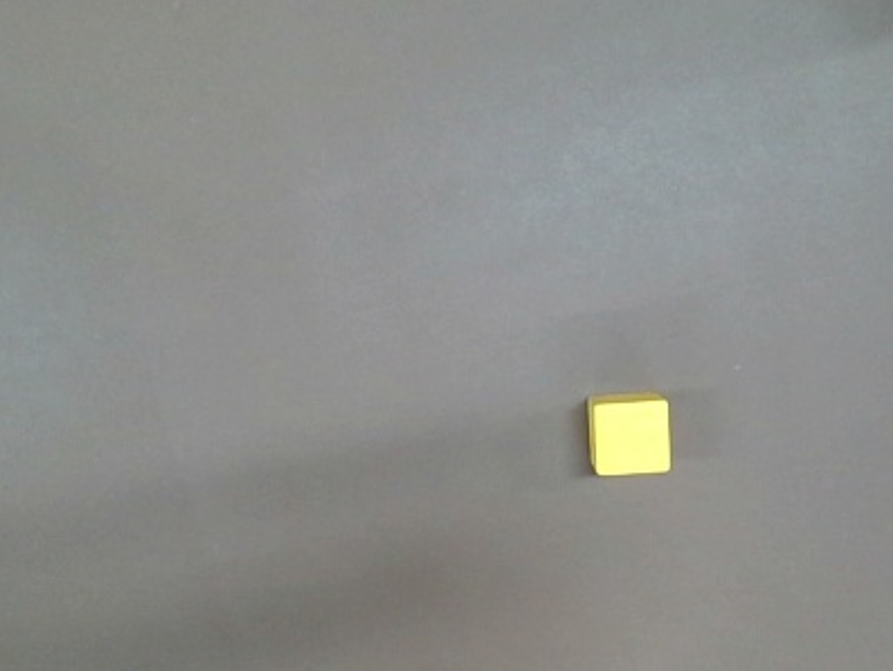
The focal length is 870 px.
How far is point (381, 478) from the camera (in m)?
0.644
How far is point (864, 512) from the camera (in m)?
0.644
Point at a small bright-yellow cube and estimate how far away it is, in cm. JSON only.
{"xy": [626, 424], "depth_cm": 58.6}
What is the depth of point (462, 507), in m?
0.648
